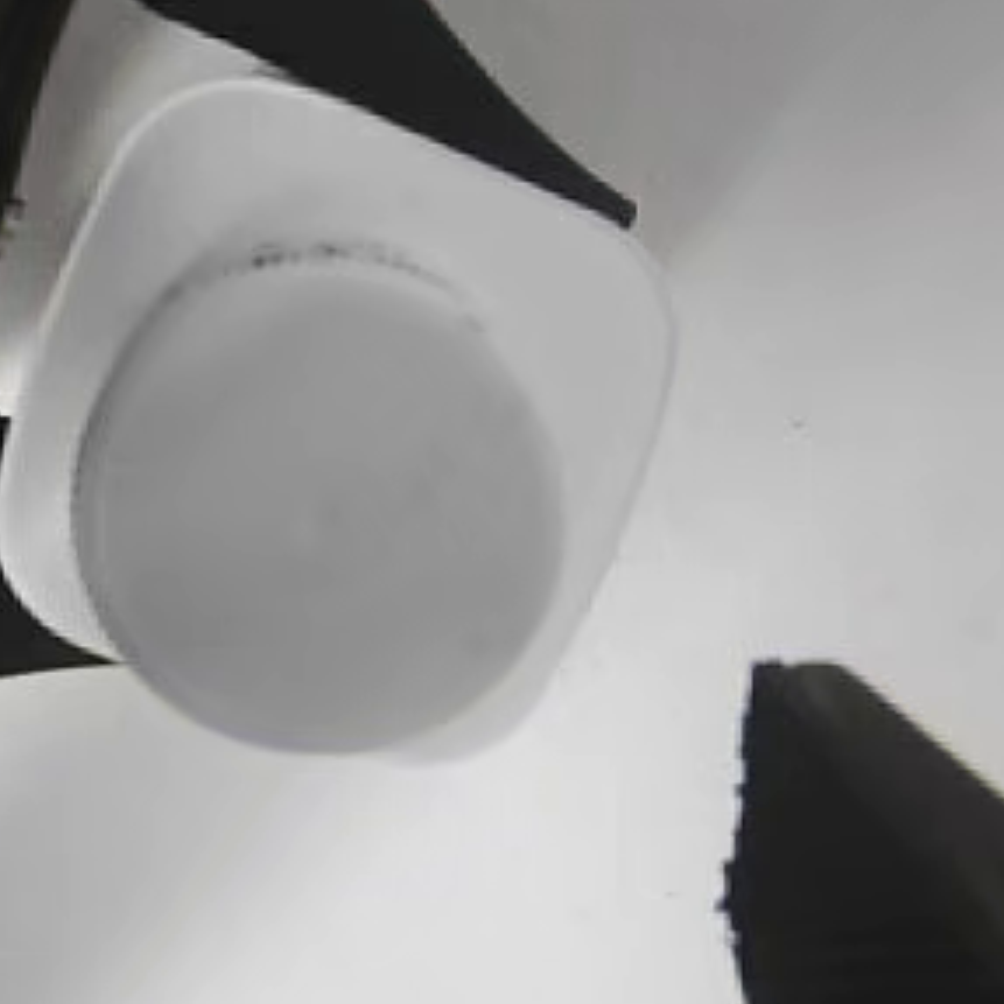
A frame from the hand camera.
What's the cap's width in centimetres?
6.1cm
